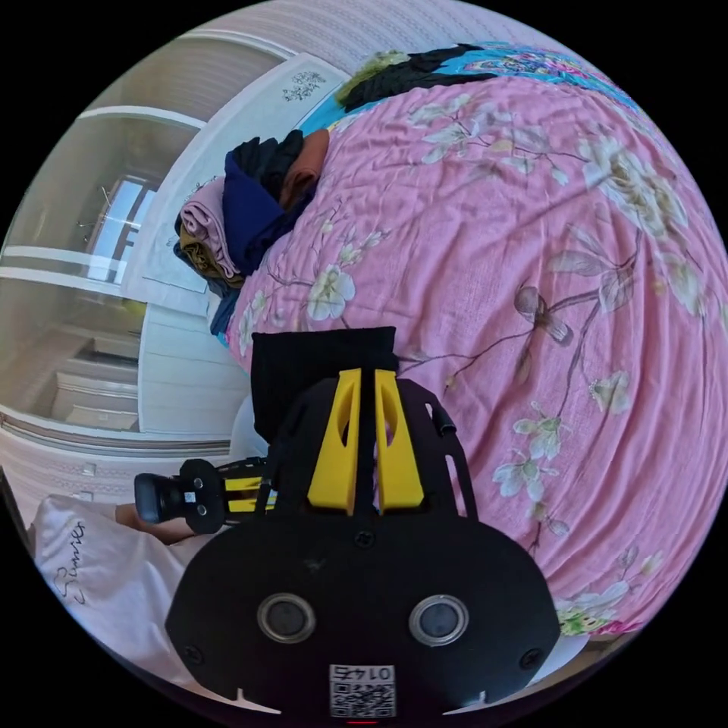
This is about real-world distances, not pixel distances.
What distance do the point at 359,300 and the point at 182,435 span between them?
160.7 cm

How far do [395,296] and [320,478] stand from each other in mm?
182

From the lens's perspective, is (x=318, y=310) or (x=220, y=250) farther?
(x=220, y=250)

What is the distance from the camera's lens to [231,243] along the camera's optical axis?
37.7 cm

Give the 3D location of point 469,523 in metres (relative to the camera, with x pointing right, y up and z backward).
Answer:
(0.028, -0.042, -0.046)

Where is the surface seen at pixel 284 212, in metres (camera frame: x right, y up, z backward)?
(-0.171, 0.333, -0.353)

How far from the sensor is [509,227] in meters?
0.139

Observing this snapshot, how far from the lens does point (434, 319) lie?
174 mm

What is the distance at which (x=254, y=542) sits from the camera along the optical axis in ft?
0.132

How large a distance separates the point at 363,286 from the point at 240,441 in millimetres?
415

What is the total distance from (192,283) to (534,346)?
1.203 m

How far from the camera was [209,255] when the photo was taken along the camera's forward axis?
385 mm

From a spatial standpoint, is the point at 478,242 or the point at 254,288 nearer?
the point at 478,242

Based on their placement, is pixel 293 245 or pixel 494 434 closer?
pixel 494 434

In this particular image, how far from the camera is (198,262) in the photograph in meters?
0.370

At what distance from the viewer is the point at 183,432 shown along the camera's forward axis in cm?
109.7

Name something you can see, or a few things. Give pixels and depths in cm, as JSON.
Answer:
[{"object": "pink floral quilt", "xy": [531, 265], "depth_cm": 12.9}]

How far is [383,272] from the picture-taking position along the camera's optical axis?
213mm
